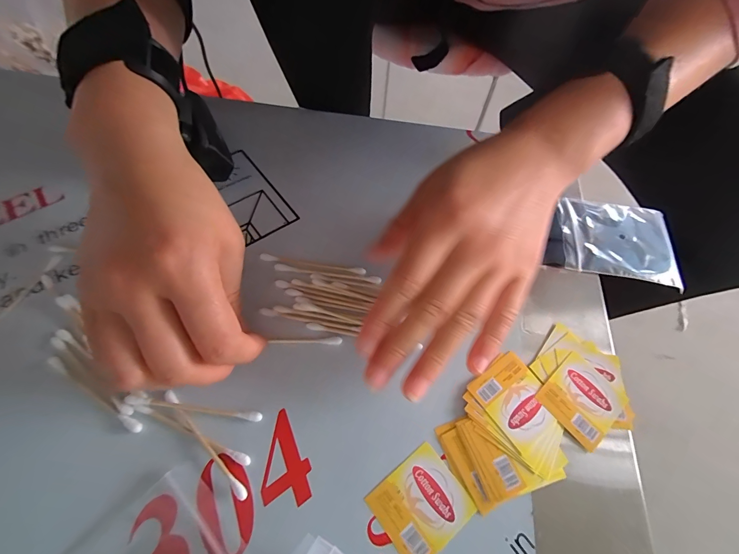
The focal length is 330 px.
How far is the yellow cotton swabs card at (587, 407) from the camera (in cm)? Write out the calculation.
Endpoints: (551, 374), (612, 427)
Real size ≈ 4.8 cm
Apparent size = √((612 - 551)² + (427 - 374)²) = 81 px
Distance = focal length × real size / apparent size = 330 × 4.8 / 81 = 19.6 cm
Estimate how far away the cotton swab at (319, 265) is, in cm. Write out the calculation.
Endpoints: (260, 258), (366, 273)
Real size ≈ 7.3 cm
Apparent size = √((366 - 260)² + (273 - 258)²) = 107 px
Distance = focal length × real size / apparent size = 330 × 7.3 / 107 = 22.5 cm
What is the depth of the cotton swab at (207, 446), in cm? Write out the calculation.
Endpoints: (165, 394), (244, 500)
Real size ≈ 6.9 cm
Apparent size = √((244 - 165)² + (500 - 394)²) = 132 px
Distance = focal length × real size / apparent size = 330 × 6.9 / 132 = 17.2 cm
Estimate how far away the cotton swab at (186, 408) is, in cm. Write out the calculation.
Endpoints: (127, 401), (262, 417)
Real size ≈ 7.3 cm
Apparent size = √((262 - 127)² + (417 - 401)²) = 136 px
Distance = focal length × real size / apparent size = 330 × 7.3 / 136 = 17.7 cm
